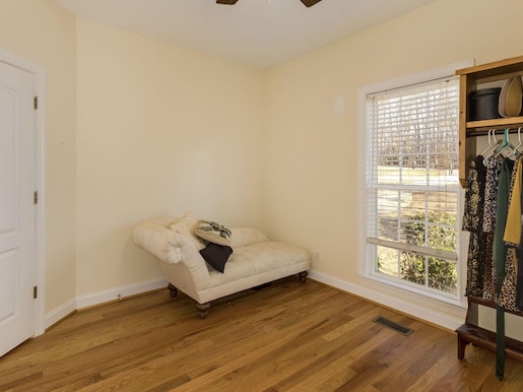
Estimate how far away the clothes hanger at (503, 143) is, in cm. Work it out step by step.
Endpoints: (505, 128), (505, 157)
Physical size ~ 19.9 cm
Size in pixels = 157 - 128 = 29 px
Focal length ~ 290 px
Depth = focal length * physical size / size in pixels = 290 * 19.9 / 29 = 199.0 cm
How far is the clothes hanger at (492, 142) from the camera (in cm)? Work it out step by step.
Endpoints: (495, 129), (484, 159)
Physical size ~ 23.5 cm
Size in pixels = sqrt((495 - 484)**2 + (159 - 129)**2) = 32 px
Depth = focal length * physical size / size in pixels = 290 * 23.5 / 32 = 213.0 cm
